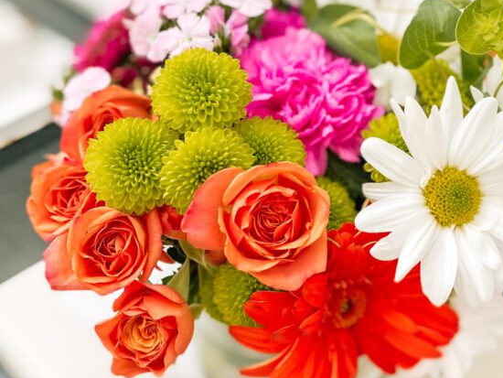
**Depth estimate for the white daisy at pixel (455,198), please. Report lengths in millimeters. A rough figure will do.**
389 millimeters

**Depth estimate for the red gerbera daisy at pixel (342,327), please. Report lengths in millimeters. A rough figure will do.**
429 millimeters

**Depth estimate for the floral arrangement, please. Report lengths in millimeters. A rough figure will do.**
412 millimeters

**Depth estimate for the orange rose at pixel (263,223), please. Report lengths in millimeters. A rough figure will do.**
370 millimeters

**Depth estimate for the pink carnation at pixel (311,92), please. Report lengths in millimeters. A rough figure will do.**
431 millimeters

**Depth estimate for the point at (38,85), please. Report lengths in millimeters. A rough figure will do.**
723 millimeters

